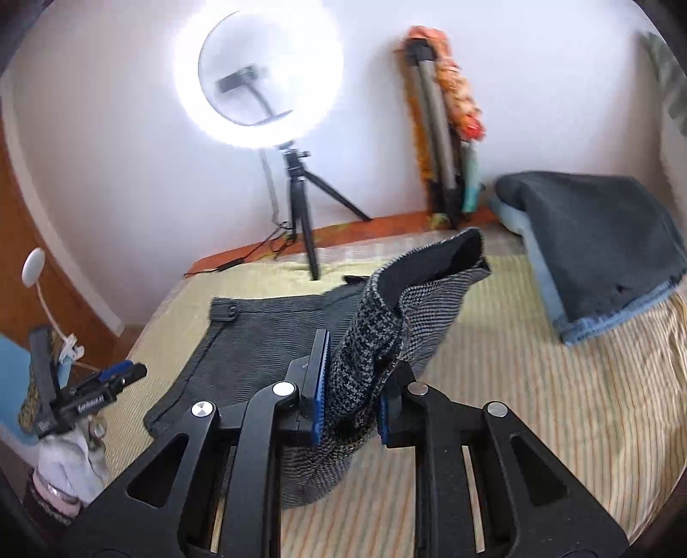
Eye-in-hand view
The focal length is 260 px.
extra depth of the spot at 281,122 over the spot at 264,408 ... 26 cm.
nearest pick (the spot at 154,193, the spot at 461,166) ... The spot at 461,166.
the spot at 328,219 distance from viewpoint ... 53 cm.
Distance (the spot at 328,219, the spot at 264,408) ... 48 cm.
range the spot at 281,122 to the spot at 202,320 ... 35 cm.
